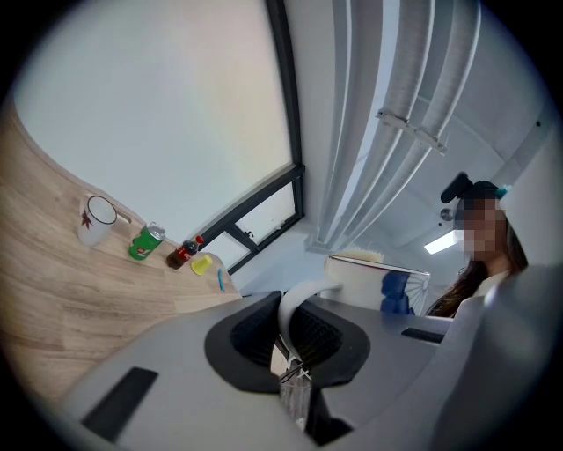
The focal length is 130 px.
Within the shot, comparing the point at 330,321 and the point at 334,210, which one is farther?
the point at 334,210

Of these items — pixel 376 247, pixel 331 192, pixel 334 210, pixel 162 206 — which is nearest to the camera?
pixel 162 206

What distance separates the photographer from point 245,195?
43.13 inches

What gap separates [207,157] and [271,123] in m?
0.479

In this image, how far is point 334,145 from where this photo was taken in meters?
0.806

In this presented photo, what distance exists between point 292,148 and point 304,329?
1217 millimetres

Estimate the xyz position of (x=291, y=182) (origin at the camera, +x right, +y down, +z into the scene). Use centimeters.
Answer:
(11.6, -46.3, 131.8)

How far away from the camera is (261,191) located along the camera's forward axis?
1.102m

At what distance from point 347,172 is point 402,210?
6.543ft

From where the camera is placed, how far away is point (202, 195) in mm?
832

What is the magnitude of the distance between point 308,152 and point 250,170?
19.51 inches

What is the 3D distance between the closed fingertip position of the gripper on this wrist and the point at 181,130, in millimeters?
817

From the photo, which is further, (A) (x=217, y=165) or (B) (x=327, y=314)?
(A) (x=217, y=165)

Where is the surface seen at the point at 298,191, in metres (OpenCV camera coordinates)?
(0.204, -0.406, 1.442)

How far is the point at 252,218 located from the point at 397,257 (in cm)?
334.3

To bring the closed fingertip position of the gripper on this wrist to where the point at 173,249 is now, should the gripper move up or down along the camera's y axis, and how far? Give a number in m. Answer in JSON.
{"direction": "down", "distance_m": 0.035}

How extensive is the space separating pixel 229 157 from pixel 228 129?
17.8 centimetres

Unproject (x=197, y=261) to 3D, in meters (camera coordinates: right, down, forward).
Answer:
(-0.362, 0.144, 0.523)

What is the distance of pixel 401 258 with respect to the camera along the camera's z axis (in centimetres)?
247.9

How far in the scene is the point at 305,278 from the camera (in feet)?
8.016

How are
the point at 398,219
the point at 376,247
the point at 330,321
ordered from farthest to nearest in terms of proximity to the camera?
1. the point at 376,247
2. the point at 398,219
3. the point at 330,321

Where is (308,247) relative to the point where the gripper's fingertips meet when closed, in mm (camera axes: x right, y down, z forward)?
(538, 314, 2437)

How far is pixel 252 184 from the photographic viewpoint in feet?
3.508

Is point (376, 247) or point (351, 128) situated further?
point (376, 247)

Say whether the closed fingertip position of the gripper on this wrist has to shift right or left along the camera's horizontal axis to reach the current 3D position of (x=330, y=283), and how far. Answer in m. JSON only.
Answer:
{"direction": "right", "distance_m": 0.032}

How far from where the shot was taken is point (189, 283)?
1.419 ft

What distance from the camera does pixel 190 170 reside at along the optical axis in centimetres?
65.9
